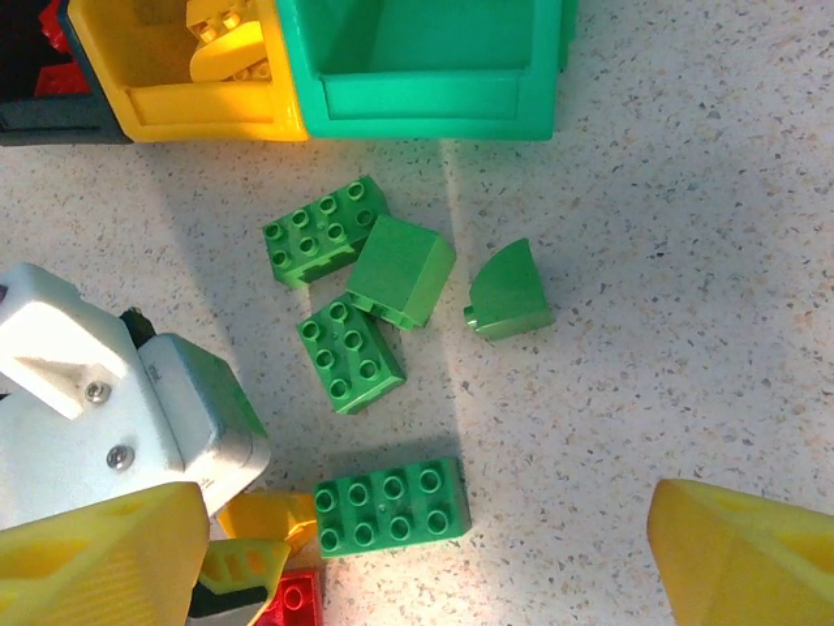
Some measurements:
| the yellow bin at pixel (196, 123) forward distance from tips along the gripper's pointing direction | 225 millimeters. |
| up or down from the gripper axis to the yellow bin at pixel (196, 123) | Up. |
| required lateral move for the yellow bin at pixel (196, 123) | Left. |
